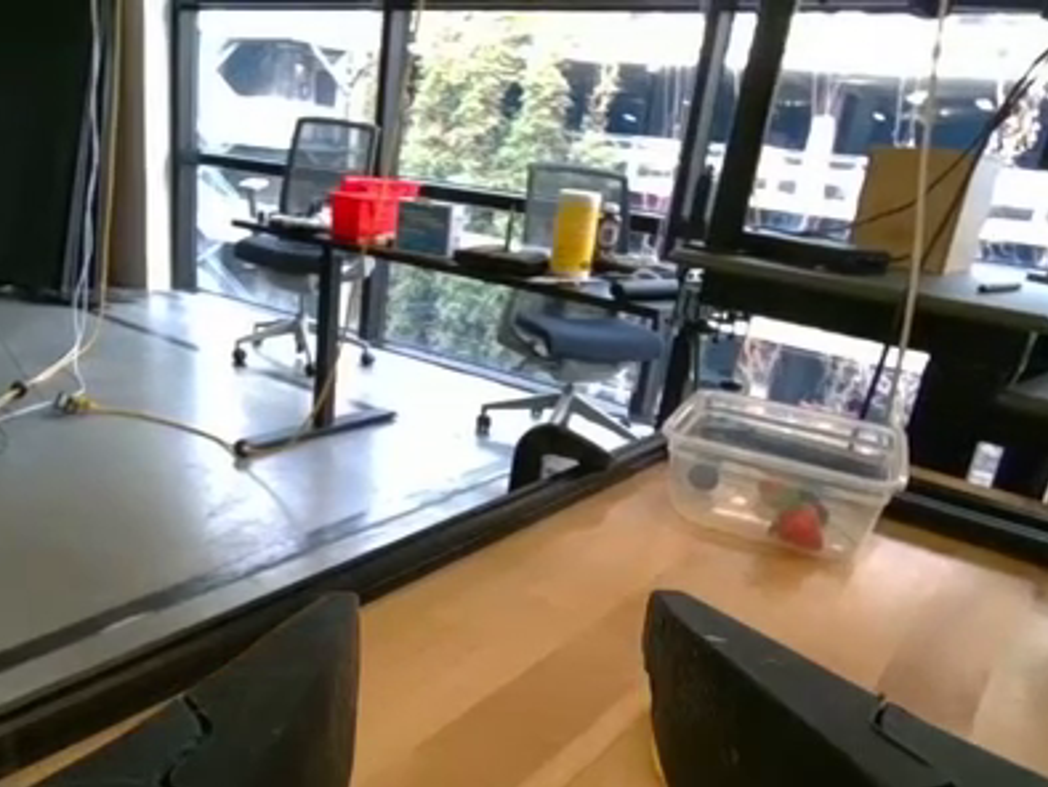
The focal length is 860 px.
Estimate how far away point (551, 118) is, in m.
3.525
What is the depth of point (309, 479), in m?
2.875
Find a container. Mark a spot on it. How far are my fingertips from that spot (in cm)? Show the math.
Where the fingertips would meet: pixel (508, 638), depth ≈ 11.0 cm
Container: pixel (788, 474), depth ≈ 59.3 cm
Ahead = object depth - fingertip depth = 59.3 - 11.0 = 48.3 cm
Right of the fingertips ≈ 23.9 cm
Down from the fingertips ≈ -2.8 cm
Distance = sqrt(ahead^2 + right^2 + down^2) = sqrt(48.3^2 + 23.9^2 + (-2.8)^2) = 54.0 cm
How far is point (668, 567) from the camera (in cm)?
57.6
